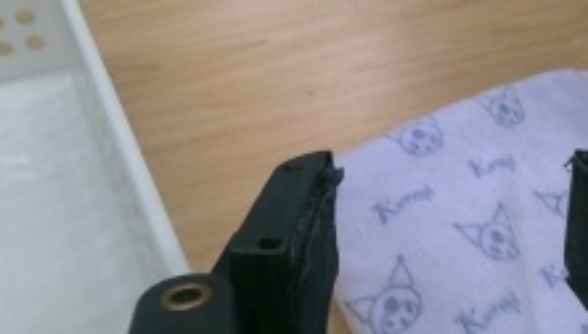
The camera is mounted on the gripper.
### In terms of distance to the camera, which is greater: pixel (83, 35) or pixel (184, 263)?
pixel (83, 35)

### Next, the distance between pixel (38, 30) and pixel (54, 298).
16.1 cm

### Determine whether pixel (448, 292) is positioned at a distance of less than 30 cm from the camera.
yep

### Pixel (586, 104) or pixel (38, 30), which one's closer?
pixel (586, 104)

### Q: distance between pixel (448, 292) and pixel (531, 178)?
8.1 cm

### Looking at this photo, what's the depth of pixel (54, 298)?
24.9 cm

